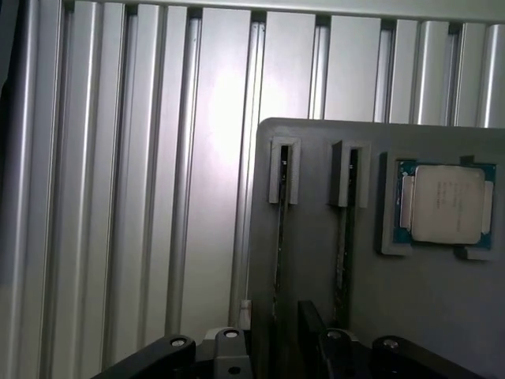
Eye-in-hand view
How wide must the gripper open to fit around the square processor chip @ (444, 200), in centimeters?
Edge to edge, the square processor chip @ (444, 200) spans 5.1 centimeters.
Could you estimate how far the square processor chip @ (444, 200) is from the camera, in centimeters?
The distance between the lens and the square processor chip @ (444, 200) is 16.7 centimeters.
